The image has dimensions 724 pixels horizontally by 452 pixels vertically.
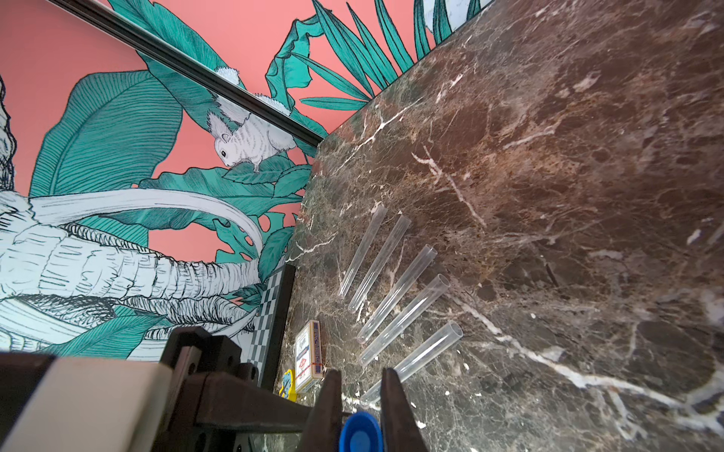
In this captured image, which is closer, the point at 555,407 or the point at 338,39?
the point at 555,407

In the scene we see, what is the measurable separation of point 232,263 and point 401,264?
536mm

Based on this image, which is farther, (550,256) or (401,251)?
(401,251)

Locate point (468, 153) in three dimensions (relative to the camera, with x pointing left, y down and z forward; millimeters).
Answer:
(-121, -80, 277)

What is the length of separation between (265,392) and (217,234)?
2.055 feet

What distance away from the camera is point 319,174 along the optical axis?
679 millimetres

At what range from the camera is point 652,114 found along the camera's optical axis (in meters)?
0.16

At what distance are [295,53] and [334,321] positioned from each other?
0.50 meters

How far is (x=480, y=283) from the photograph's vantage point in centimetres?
22.4

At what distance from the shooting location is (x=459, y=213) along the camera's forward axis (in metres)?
0.26

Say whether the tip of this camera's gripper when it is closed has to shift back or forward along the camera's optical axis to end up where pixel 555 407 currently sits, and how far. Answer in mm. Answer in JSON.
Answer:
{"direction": "forward", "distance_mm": 64}

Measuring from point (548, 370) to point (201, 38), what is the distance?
77.9 cm

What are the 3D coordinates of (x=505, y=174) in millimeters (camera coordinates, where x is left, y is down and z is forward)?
(-136, -49, 234)

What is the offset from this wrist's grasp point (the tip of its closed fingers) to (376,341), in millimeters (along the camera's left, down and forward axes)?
(-21, 68, 202)

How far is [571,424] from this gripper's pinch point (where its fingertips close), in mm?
150

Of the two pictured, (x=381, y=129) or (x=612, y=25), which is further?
(x=381, y=129)

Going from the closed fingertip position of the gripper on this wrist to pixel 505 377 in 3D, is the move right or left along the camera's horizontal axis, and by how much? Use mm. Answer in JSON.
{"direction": "right", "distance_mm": 108}

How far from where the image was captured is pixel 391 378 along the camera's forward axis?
0.08 meters

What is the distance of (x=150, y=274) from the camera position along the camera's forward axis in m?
0.58

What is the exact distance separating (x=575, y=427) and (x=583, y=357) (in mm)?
37

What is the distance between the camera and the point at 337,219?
50.5 cm

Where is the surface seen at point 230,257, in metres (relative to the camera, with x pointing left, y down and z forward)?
(0.342, 0.063, 0.677)

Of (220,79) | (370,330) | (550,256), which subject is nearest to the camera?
(550,256)

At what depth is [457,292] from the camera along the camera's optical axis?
0.24 meters

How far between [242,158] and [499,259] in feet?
2.25

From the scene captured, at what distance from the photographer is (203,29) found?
53.4cm

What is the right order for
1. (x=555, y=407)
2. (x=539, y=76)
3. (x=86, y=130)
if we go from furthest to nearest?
1. (x=86, y=130)
2. (x=539, y=76)
3. (x=555, y=407)
